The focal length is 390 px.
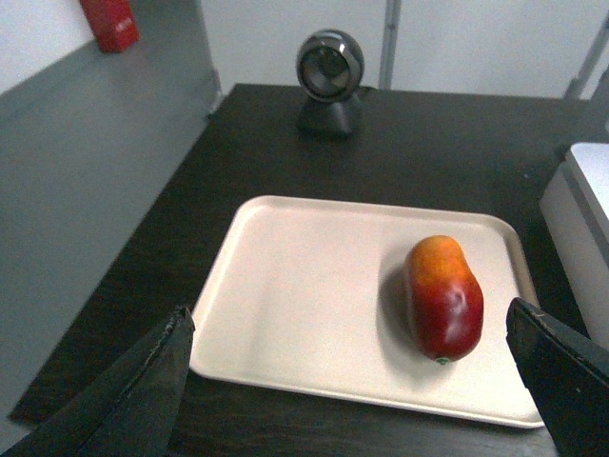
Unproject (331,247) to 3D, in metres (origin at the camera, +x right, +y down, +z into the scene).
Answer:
(0.020, 0.012, 0.404)

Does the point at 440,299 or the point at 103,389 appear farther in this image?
the point at 440,299

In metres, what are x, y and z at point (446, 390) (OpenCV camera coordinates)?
(0.103, 0.120, 0.294)

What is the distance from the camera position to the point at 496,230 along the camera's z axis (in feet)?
1.331

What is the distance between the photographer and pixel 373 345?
0.323m

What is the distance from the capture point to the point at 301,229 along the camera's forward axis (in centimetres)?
42.3

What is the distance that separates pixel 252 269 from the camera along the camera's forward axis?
0.385 metres

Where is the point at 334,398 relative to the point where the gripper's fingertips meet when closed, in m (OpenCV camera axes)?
(0.008, 0.104, 0.194)

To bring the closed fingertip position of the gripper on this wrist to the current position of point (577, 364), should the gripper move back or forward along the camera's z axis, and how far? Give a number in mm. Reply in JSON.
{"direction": "back", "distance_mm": 25}

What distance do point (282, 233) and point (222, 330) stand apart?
0.128 meters

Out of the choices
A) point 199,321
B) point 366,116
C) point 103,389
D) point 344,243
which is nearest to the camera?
point 103,389

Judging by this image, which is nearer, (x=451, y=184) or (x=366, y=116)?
(x=451, y=184)

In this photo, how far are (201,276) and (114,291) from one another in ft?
0.280

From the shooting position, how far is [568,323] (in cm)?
32.8

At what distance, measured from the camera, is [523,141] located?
531 millimetres

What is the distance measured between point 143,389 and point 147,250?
36.7 cm

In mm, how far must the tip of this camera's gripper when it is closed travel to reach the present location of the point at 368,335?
241

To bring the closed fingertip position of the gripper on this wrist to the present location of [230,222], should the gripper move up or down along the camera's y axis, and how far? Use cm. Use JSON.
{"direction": "up", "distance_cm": 3.8}

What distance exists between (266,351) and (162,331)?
247 millimetres

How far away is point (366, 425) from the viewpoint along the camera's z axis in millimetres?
281

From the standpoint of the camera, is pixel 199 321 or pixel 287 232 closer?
pixel 199 321

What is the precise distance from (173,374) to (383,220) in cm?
36.1

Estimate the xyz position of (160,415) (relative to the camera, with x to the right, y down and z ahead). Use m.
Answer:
(-0.033, 0.040, 0.083)

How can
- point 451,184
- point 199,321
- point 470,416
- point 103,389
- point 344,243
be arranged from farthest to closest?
point 451,184 > point 344,243 > point 199,321 > point 470,416 > point 103,389

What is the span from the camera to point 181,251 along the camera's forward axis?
41.0cm

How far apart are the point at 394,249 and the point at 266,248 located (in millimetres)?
133

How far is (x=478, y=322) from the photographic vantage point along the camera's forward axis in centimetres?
28.9
